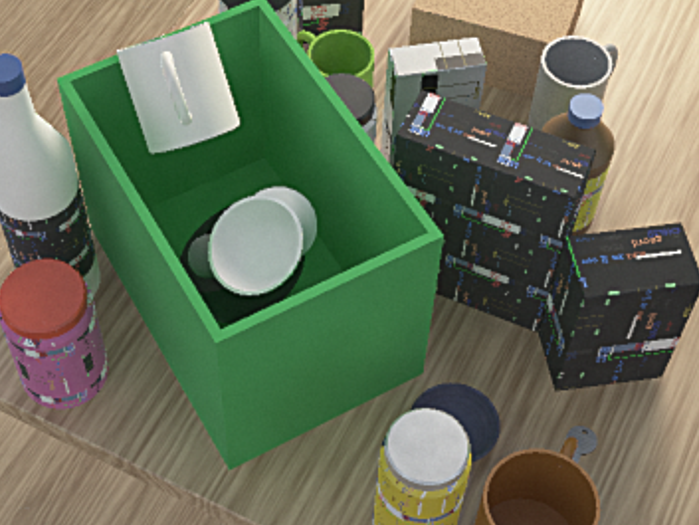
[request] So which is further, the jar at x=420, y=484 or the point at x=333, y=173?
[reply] the point at x=333, y=173
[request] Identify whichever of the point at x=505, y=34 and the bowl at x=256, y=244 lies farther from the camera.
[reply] the point at x=505, y=34
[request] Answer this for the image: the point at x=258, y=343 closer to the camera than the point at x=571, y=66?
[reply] yep
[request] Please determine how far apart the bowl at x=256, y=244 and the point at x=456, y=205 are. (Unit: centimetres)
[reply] approximately 17.8 centimeters
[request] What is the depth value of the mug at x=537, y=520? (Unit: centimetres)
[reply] approximately 114.8 centimeters
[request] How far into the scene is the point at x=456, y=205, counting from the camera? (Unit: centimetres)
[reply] approximately 115.5 centimeters
